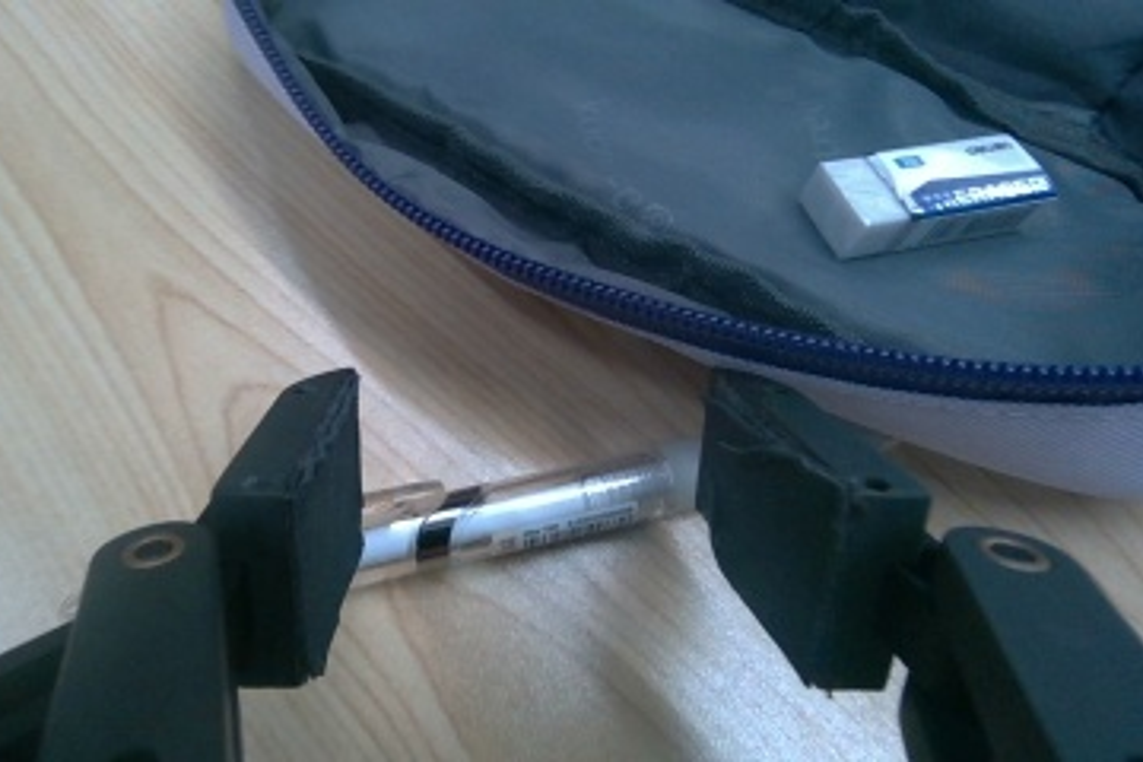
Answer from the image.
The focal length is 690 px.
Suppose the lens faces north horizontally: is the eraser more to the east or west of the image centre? east
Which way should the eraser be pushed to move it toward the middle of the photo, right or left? left
